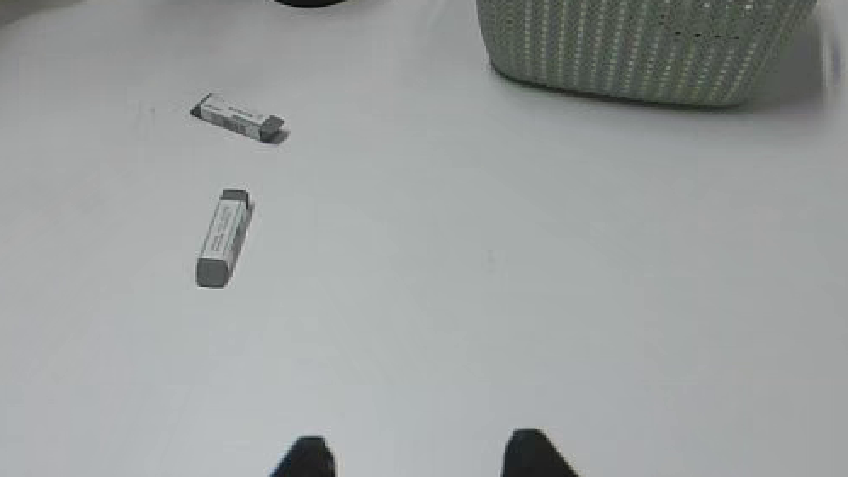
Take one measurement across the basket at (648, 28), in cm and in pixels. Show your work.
Actual size ≈ 17.8 cm
Edge pixels: (481, 28), (797, 28)
Apparent size = 797 − 481 = 316 px
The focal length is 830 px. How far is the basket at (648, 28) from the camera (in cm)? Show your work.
Depth = focal length × actual size / apparent size = 830 × 17.8 / 316 = 46.8 cm
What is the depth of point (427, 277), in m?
0.43
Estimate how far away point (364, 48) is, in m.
0.55
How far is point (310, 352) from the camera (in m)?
0.40
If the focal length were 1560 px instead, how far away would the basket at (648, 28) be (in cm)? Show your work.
Depth = focal length × actual size / apparent size = 1560 × 17.8 / 316 = 87.9 cm
